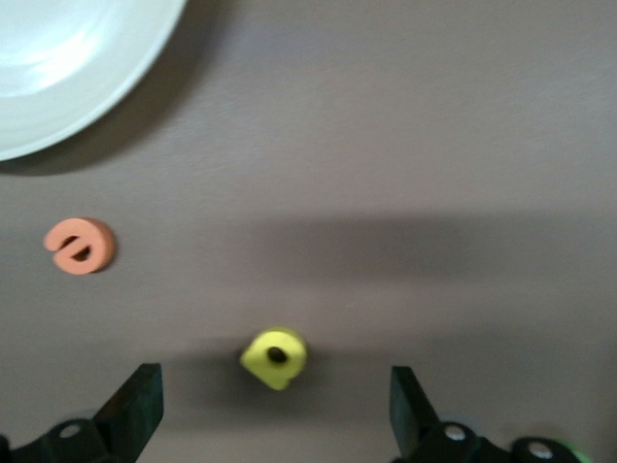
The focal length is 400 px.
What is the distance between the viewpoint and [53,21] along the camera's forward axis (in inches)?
6.54

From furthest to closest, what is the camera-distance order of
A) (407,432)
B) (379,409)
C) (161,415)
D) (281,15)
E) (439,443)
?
(379,409)
(281,15)
(161,415)
(407,432)
(439,443)

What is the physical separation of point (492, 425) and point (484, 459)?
4.36 inches

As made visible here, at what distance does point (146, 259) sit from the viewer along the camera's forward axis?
0.185 metres

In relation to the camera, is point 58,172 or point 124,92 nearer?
point 124,92

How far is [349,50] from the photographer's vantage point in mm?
174

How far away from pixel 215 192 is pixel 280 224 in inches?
1.30

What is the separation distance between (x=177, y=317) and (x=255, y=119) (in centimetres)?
9.9

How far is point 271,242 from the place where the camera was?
184 millimetres

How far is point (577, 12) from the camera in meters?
0.171

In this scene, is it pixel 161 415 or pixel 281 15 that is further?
pixel 281 15

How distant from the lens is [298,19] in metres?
0.172

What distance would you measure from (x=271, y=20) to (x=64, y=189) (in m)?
0.121

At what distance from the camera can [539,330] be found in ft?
0.617

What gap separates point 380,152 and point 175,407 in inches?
6.19

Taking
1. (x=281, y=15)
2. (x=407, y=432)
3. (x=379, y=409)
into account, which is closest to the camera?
(x=407, y=432)

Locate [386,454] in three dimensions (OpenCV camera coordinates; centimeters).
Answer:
(3.9, 11.0, 19.6)

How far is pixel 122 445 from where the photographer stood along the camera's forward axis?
0.117m

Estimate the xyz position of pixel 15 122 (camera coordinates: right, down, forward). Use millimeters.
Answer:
(-122, -46, 164)

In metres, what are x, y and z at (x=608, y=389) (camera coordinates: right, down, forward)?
(0.145, 0.076, 0.191)

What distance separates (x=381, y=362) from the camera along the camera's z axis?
0.626ft

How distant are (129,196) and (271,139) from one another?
70 mm

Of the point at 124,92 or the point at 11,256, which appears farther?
the point at 11,256
